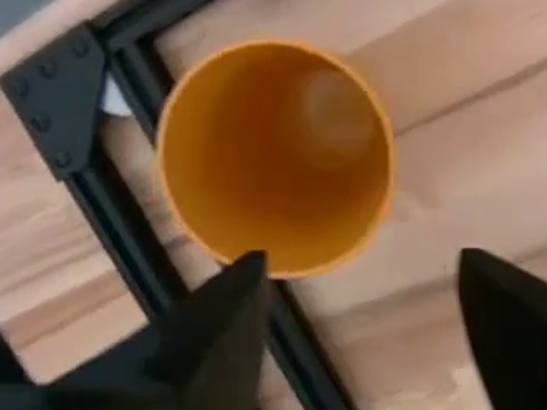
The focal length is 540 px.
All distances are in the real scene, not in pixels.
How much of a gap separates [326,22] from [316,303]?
14.7cm

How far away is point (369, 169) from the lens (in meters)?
0.251

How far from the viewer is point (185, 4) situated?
253 millimetres

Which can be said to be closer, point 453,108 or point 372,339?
point 453,108

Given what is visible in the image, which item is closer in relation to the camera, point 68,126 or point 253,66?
point 253,66

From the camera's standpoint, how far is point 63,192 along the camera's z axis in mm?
315

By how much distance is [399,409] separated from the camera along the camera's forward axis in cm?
30.1

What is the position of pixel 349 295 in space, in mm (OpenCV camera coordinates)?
(41, 48, 288)

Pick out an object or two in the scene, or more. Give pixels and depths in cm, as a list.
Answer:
- yellow-orange cup (273, 151): 25.6 cm

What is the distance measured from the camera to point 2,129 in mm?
314

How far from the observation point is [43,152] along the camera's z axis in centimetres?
28.5

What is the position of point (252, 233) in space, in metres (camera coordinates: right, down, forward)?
(-0.007, 0.011, 0.200)

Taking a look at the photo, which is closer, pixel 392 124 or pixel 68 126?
pixel 392 124

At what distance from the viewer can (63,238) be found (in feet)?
1.063

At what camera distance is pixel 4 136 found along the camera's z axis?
12.40 inches

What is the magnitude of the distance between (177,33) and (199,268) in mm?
126

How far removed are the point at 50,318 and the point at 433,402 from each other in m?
0.234

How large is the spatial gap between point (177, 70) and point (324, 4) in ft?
0.272
